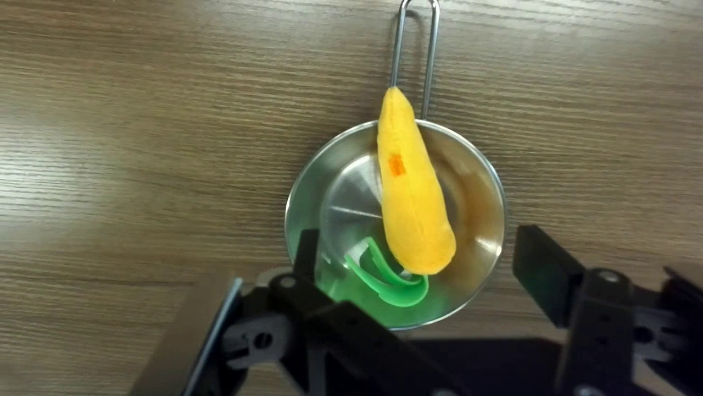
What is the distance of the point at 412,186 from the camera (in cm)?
22.6

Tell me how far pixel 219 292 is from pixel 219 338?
0.01m

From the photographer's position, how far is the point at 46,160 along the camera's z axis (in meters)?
0.28

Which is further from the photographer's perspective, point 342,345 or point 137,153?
point 137,153

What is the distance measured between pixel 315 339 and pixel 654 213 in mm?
284

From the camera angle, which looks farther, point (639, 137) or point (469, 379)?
point (639, 137)

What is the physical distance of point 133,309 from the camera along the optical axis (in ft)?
1.00

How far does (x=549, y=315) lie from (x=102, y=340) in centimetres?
32.1

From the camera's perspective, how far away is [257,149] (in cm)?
26.9

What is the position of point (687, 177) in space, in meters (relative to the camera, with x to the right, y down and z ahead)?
(0.224, -0.015, 0.270)

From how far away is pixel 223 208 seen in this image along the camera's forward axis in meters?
0.28

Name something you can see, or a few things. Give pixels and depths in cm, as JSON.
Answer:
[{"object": "carrot", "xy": [416, 215], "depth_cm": 22.7}, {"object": "pan", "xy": [342, 204], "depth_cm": 26.9}]

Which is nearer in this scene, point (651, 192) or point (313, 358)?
point (313, 358)

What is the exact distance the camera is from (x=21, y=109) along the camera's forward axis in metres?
0.27

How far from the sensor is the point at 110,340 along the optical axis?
312 millimetres

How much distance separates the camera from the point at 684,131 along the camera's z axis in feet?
0.86

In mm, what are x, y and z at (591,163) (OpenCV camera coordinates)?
(159, -24, 269)
